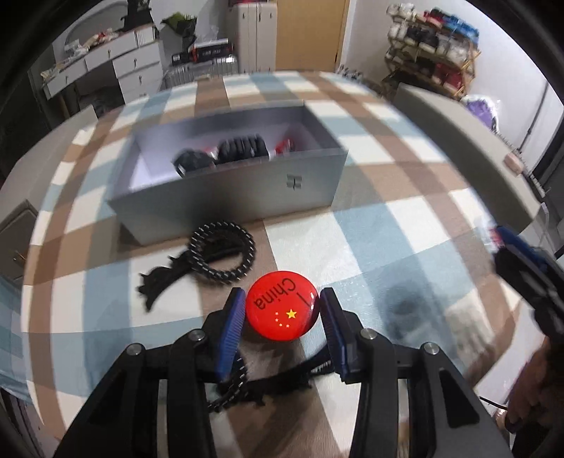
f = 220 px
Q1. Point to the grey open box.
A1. column 225, row 197

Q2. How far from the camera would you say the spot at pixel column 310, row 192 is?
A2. 17.5 cm

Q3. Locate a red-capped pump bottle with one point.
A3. red-capped pump bottle not found

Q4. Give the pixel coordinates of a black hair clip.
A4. column 158, row 284

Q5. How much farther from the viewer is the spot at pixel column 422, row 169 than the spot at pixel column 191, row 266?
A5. 10.2 cm

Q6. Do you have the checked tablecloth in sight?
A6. yes

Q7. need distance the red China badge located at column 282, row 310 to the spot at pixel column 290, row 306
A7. 0.5 cm

